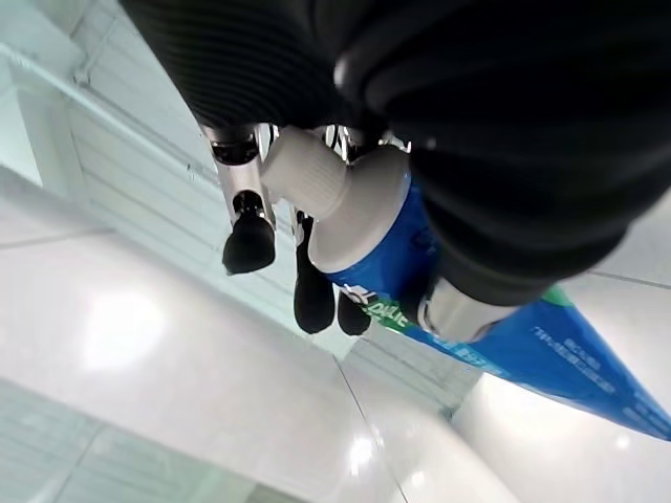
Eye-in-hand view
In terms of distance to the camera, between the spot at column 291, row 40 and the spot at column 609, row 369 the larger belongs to the spot at column 609, row 369.
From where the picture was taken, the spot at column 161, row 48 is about 7 centimetres away.
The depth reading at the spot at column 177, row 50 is 7 centimetres.
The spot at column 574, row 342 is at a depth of 13 centimetres.
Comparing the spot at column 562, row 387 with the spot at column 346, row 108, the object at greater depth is the spot at column 562, row 387.
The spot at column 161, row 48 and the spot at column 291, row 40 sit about 3 centimetres from each other.
